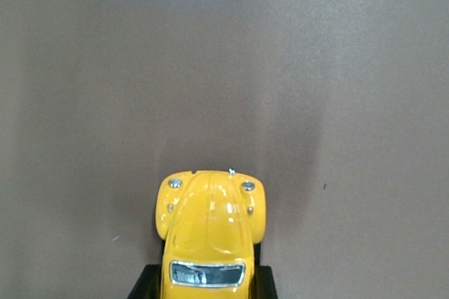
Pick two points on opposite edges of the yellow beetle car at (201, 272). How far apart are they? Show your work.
Actual span ≈ 3.4 cm
Edge pixels: (161, 272), (254, 272)
Span in the image = 254 − 161 = 93 px
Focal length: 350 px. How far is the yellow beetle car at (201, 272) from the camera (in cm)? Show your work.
Depth = focal length × actual span ÷ span in the image = 350 × 3.4 ÷ 93 = 12.8 cm
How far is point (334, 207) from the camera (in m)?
0.16
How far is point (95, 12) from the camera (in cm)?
15.1
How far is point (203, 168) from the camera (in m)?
0.16
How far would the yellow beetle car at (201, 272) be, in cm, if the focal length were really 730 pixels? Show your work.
Depth = focal length × actual span ÷ span in the image = 730 × 3.4 ÷ 93 = 26.7 cm
